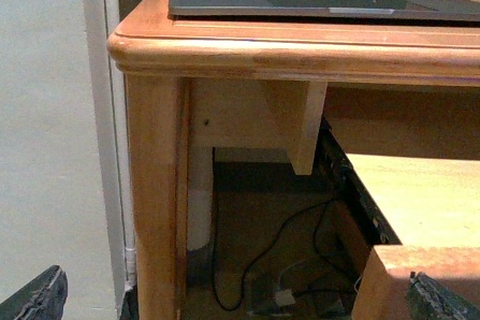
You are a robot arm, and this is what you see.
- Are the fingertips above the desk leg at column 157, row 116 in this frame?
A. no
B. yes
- A.
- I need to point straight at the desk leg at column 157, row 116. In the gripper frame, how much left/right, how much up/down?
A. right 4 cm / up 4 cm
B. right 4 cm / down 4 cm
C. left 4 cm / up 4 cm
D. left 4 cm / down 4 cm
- D.
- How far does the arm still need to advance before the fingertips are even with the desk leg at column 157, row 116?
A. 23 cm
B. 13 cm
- A.
